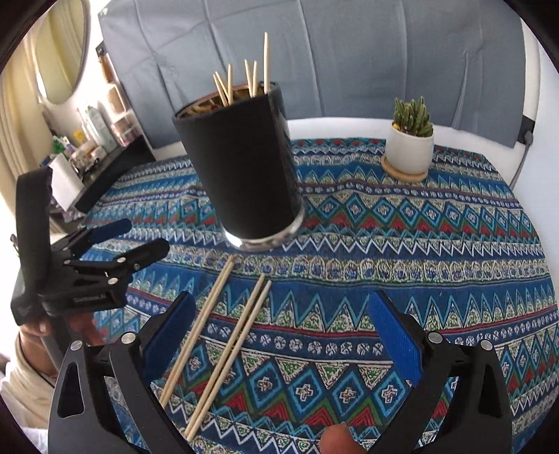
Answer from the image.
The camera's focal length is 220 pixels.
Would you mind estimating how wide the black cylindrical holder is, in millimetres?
94 mm

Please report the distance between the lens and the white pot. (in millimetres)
231 mm

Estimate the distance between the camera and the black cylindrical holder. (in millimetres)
178 mm

